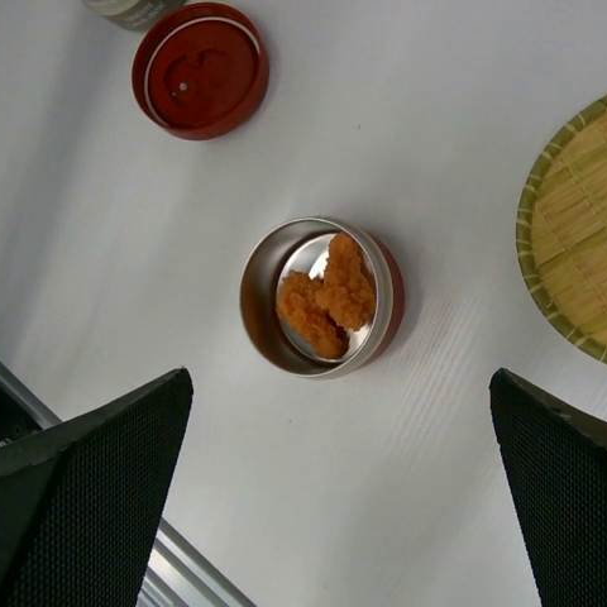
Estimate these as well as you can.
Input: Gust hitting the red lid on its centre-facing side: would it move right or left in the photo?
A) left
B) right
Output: A) left
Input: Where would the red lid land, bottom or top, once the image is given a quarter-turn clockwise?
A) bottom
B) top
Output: B) top
